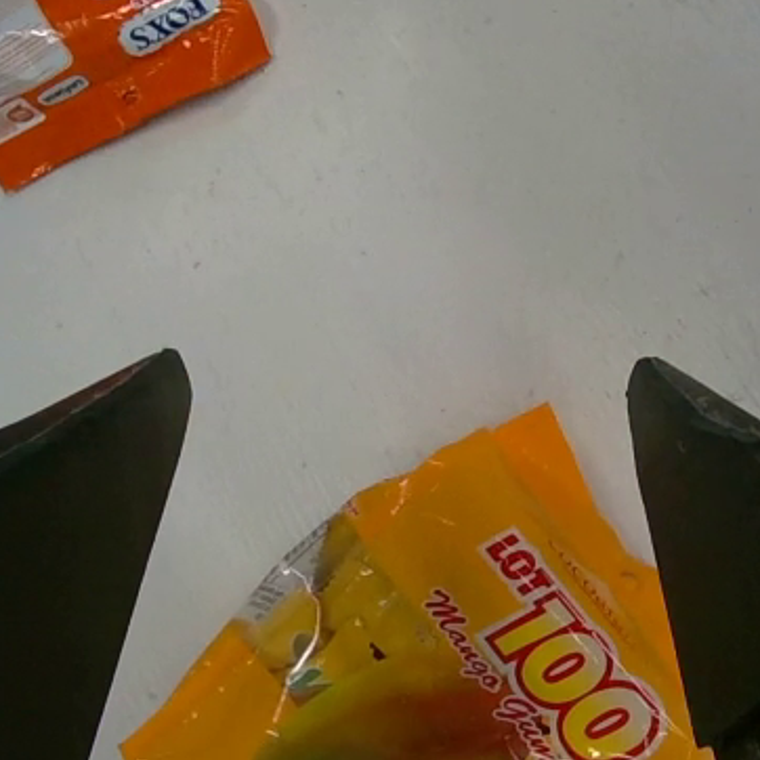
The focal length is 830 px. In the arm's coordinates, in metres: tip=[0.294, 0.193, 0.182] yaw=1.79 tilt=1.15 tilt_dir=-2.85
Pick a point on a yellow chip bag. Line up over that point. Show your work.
Yellow chip bag: pixel (441, 630)
Where the gripper would land: (478, 431)
Gap right in the picture ≈ -0.010 m
Gap up in the picture ≈ -0.059 m
Picture right, in the arm's axes = (cos(yaw), sin(yaw)) = (cos(1.79), sin(1.79)) = (-0.217, 0.976)
Picture up, in the arm's axes = (-sin(yaw), cos(yaw)) = (-0.976, -0.217)
Move = gap right × picture right + gap up × picture up = -0.010 × (-0.217, 0.976) + (-0.059) × (-0.976, -0.217) = (0.060, 0.003) m
Target = tip + move = (0.294, 0.193) + (0.060, 0.003) = (0.354, 0.196) m
Length of the move = √(0.060² + 0.003²) = 0.060 m
Already lined up (within 0.02 m)? 0.060 ≥ 0.02, so no
